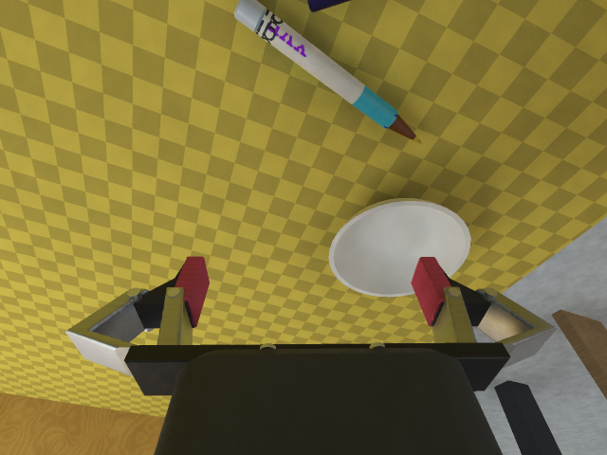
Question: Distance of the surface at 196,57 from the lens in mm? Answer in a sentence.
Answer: Seen from the camera, the surface at 196,57 lies at a depth of 143 millimeters.

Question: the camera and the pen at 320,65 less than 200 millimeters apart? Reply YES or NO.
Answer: YES

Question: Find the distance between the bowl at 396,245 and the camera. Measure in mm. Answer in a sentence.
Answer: From the viewpoint of this photo, the bowl at 396,245 is 213 millimeters away.

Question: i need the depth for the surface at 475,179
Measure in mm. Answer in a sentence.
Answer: Looking through the camera, the surface at 475,179 is about 181 millimeters away.

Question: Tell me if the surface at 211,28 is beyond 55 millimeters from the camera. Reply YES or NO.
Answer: YES

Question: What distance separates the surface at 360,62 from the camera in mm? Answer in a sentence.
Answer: Measured from the camera, the surface at 360,62 is 142 millimeters away.

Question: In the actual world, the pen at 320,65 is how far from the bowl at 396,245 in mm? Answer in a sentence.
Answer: The real-world distance between the pen at 320,65 and the bowl at 396,245 is approximately 128 millimeters.

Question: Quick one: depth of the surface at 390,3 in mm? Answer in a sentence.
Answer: Relative to the camera, the surface at 390,3 sits at a depth of 127 millimeters.

